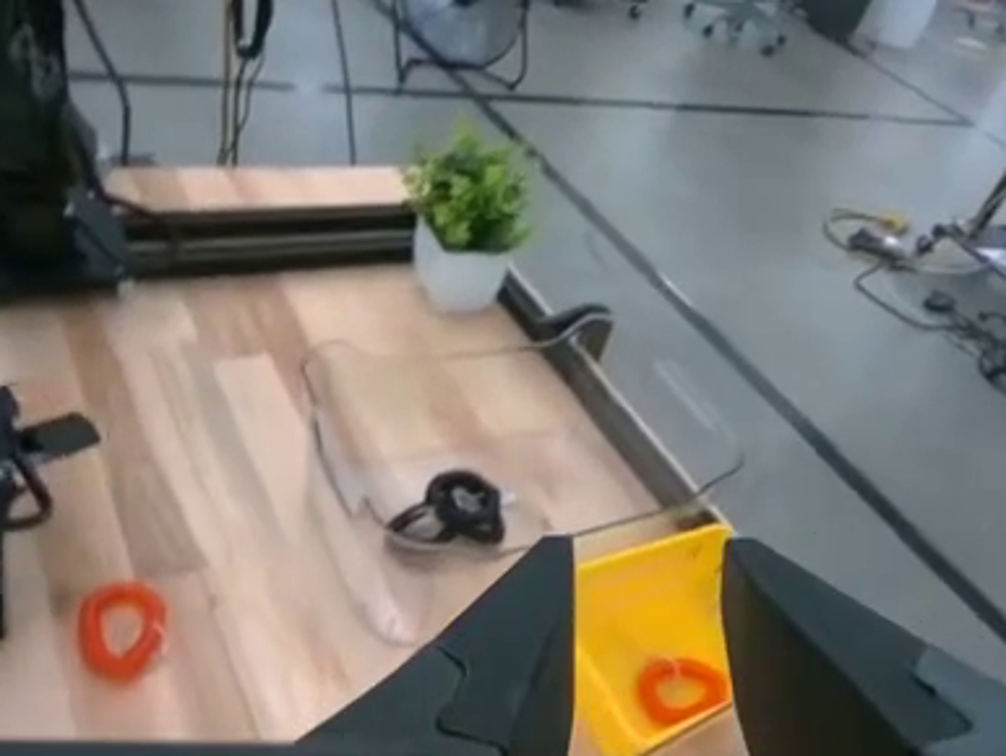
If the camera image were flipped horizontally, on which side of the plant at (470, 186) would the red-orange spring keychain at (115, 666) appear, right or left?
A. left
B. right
B
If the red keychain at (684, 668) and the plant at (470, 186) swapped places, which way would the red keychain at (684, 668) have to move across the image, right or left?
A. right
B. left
B
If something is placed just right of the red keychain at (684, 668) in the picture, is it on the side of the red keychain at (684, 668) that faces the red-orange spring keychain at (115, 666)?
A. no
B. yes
A
